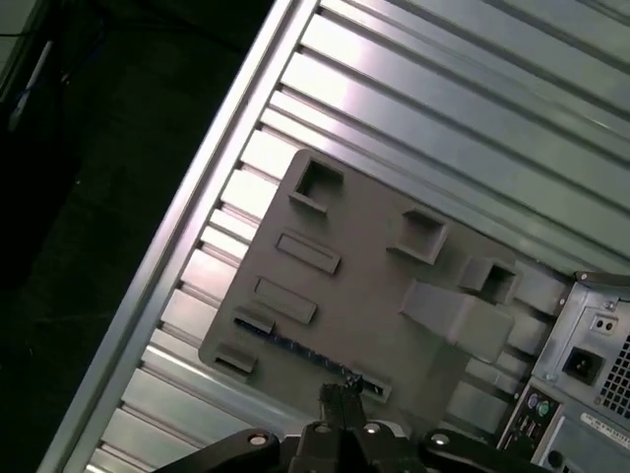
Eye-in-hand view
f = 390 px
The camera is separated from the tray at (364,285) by 34.0 centimetres.
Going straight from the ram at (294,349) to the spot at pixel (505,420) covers 20.0 centimetres.
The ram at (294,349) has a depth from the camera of 33.7 centimetres.
